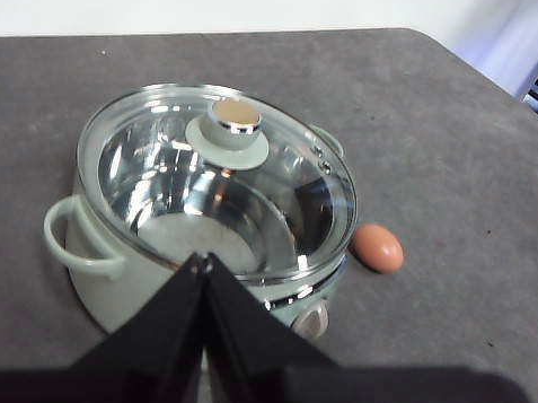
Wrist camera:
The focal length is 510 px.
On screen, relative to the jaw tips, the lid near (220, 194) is higher.
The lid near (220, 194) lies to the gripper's right.
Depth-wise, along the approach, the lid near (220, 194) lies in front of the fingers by 368 mm.
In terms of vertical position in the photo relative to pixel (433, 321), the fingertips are further up.
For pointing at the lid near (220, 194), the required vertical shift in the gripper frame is down.
